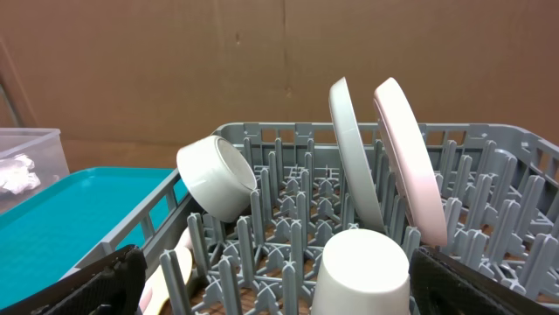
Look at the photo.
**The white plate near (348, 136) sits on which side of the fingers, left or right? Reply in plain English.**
Horizontally, the white plate near (348, 136) is offset from the gripper to the right.

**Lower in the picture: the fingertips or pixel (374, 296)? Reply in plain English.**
Pixel (374, 296) is lower in the picture.

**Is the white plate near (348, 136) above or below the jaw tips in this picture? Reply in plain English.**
The white plate near (348, 136) appears above the jaw tips in the picture.

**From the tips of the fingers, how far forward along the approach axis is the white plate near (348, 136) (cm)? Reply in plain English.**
The white plate near (348, 136) lies ahead of the gripper tips, along the gripper axis, by 17.3 centimeters.

